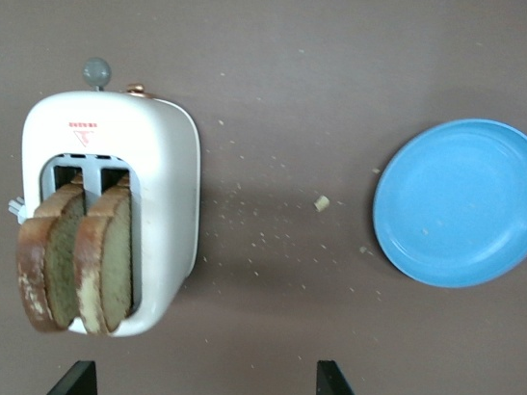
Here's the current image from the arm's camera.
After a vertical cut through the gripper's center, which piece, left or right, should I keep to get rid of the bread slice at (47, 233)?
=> right
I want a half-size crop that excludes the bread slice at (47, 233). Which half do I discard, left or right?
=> left
